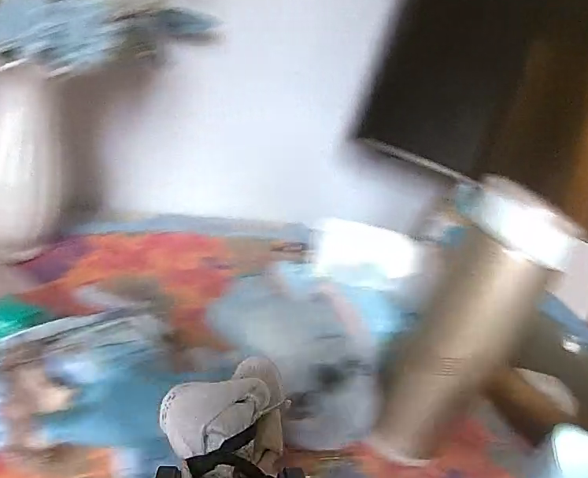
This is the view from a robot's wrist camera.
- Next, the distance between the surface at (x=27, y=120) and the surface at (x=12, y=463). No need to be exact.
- 25 centimeters.
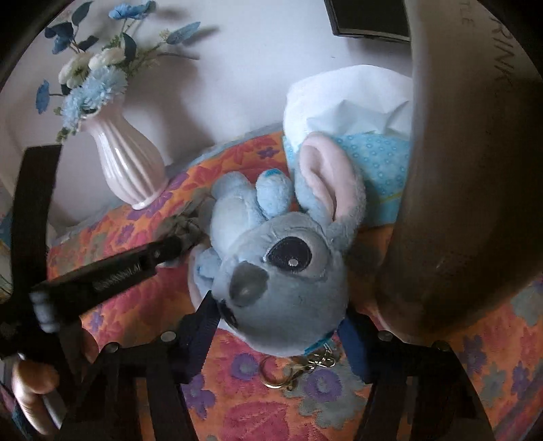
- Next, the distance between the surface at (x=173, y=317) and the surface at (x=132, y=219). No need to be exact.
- 19 centimeters.
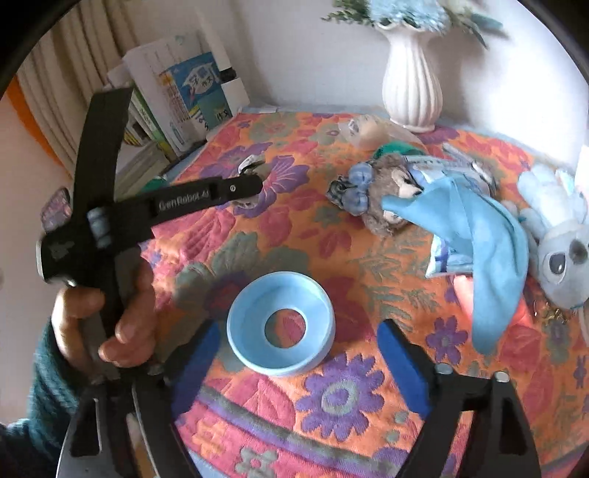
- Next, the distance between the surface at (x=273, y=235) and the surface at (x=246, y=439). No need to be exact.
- 16 centimeters.
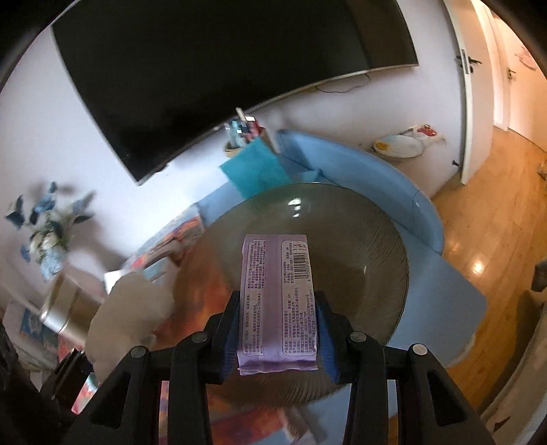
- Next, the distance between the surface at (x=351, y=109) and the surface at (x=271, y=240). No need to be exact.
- 67 centimeters.
